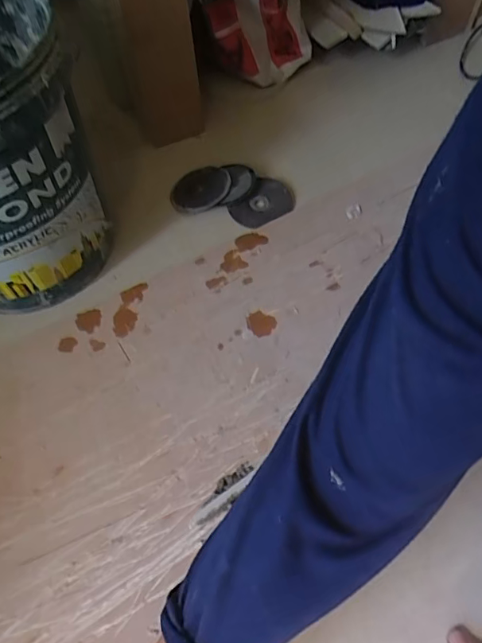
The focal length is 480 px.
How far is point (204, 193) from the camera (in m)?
0.790
